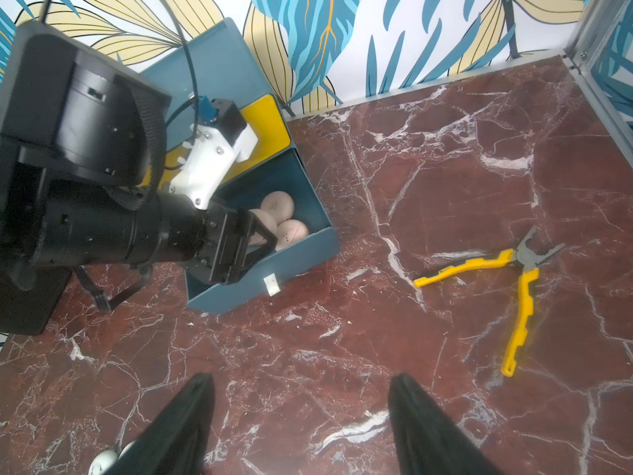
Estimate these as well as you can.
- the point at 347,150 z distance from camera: 511 millimeters
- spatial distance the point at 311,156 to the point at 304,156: 15 millimeters
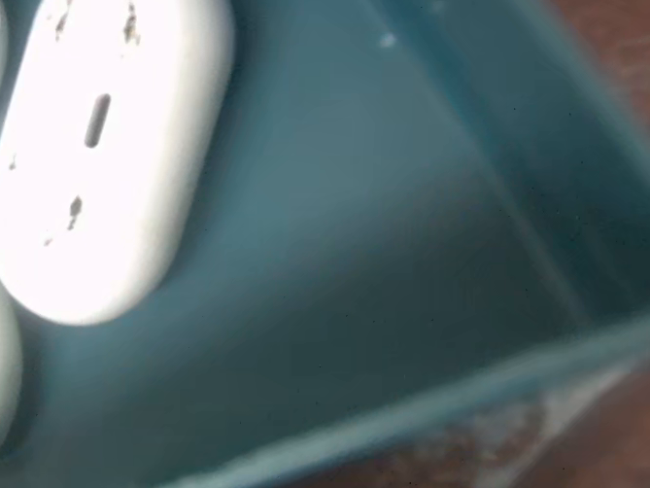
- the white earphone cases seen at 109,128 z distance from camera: 102 millimeters
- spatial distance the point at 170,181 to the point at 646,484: 74 millimeters
